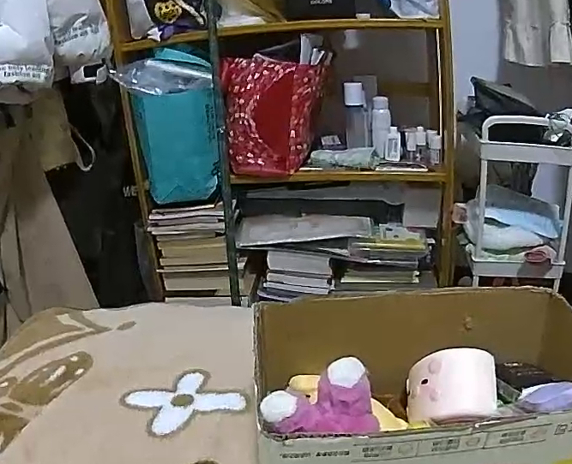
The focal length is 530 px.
- Which object lies further away from the lens, the point at 571,412 or the point at 430,199?
(1) the point at 571,412
(2) the point at 430,199
- 2
- Is the point at 21,319 nearer than 57 cm to the camera or not?
(1) Yes
(2) No
- 2
- Is the point at 10,220 set back farther from the camera than the point at 412,36?
(1) Yes
(2) No
- 2
- For the log: distance between the point at 430,199 and the point at 146,246?
(1) 66.9 cm
(2) 33.1 cm
- 1
- From the viewpoint of this shot, is the point at 146,246 under 56 cm away?
(1) Yes
(2) No
- 2
- How far into the scene is the point at 346,183, counting from the camera?
(1) 24.9 cm
(2) 54.6 cm
(3) 11.3 cm
(4) 119.9 cm
- 4
